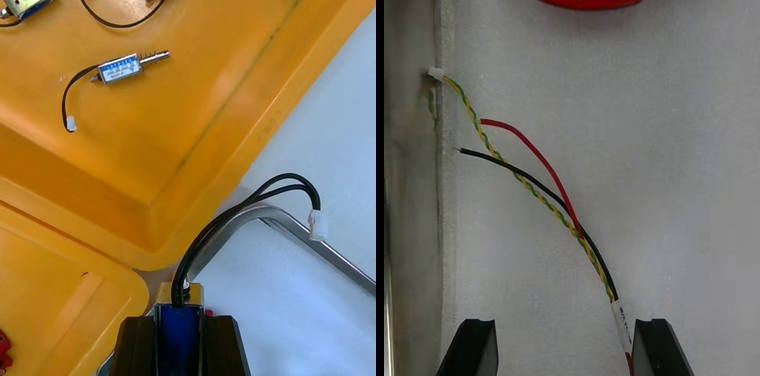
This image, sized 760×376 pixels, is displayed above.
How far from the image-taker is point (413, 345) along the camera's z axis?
5.38 inches

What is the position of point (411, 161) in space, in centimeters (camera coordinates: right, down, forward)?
(-6.6, -1.1, 12.5)

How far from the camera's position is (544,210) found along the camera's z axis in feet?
0.442

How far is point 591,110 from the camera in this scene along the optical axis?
124mm

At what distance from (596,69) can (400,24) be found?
76mm

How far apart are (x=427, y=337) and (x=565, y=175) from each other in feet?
0.331

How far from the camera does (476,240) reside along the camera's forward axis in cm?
14.3

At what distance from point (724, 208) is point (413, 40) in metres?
0.140

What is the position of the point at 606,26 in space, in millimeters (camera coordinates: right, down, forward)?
(13, -62, 117)

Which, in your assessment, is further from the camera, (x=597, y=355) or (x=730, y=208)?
(x=597, y=355)

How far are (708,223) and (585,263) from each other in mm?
54

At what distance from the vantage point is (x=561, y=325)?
143 mm

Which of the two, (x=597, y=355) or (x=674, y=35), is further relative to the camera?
(x=597, y=355)

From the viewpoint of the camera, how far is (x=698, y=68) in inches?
4.53

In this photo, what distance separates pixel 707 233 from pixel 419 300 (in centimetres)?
12.8

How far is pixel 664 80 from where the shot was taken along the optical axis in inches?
4.63

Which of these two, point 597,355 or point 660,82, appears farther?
point 597,355

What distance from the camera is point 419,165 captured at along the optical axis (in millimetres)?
129

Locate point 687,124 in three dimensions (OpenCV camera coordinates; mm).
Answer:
(45, -24, 119)

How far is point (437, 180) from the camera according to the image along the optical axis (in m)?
0.139

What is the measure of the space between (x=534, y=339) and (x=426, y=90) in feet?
0.400
